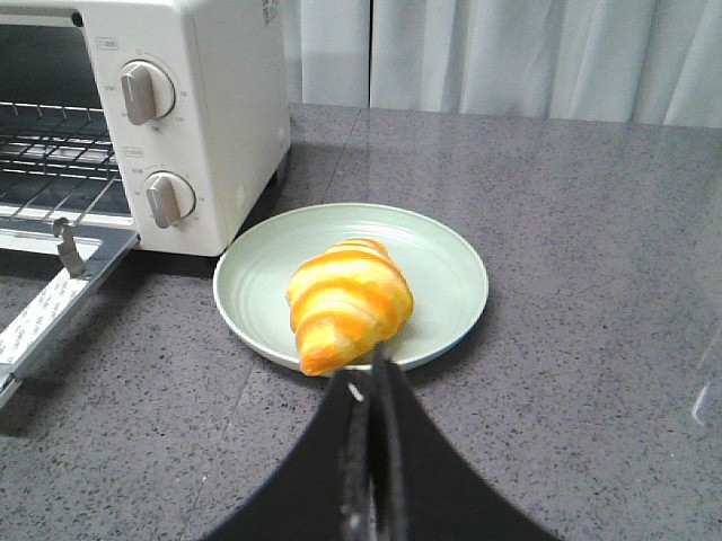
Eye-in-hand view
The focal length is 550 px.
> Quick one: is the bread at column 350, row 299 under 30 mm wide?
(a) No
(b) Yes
(a)
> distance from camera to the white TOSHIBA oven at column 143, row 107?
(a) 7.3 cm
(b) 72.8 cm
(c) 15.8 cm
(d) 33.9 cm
(d)
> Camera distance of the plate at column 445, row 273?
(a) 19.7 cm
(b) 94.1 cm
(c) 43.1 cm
(c)
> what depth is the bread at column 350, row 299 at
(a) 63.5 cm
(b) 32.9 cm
(b)
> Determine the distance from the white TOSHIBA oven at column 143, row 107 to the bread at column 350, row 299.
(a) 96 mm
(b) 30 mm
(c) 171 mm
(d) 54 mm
(c)
